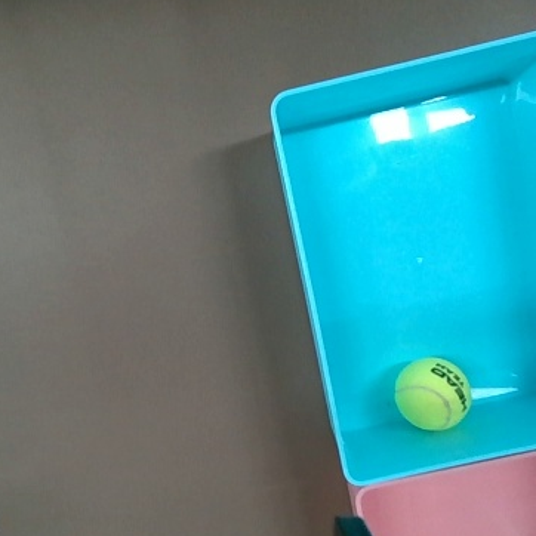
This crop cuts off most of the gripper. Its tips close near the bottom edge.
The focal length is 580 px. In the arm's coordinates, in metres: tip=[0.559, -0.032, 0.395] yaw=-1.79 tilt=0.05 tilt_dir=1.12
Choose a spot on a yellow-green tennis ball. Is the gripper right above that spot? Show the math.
Yellow-green tennis ball: at (433, 388)
Where the gripper would land: (211, 339)
Offset right in the image ≈ 0.196 m
Offset up in the image ≈ -0.038 m
Image right, in the arm's axes = (cos(yaw), sin(yaw)) = (cos(-1.79), sin(-1.79)) = (-0.217, -0.976)
Image up, in the arm's axes = (-sin(yaw), cos(yaw)) = (0.976, -0.217)
Move = offset right · image right + offset up · image up = 0.196 · (-0.217, -0.976) + (-0.038) · (0.976, -0.217) = (-0.080, -0.183) m
Target = tip + move = (0.559, -0.032) + (-0.080, -0.183) = (0.479, -0.215) m
Length of the move = √((-0.080)² + (-0.183)²) = 0.200 m
Lined up (within 0.02 m)? 0.200 ≥ 0.02, so no
